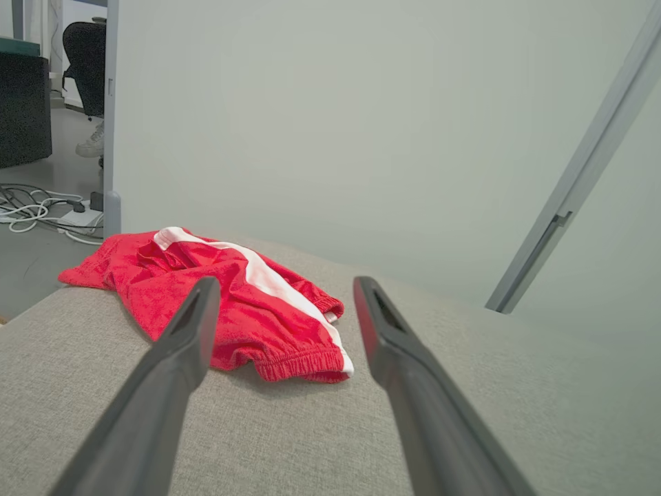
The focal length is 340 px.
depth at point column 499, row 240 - 784 mm
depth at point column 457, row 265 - 814 mm
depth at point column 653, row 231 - 750 mm
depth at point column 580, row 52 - 649 mm
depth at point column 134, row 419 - 57 mm
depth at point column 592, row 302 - 821 mm
